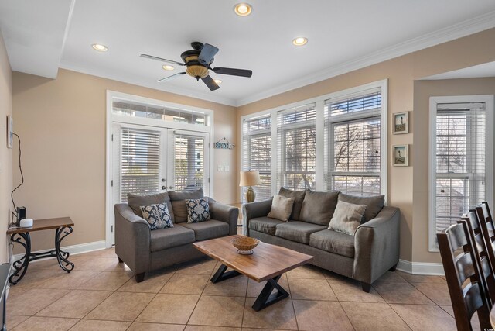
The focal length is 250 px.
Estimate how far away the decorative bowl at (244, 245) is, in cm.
244.9
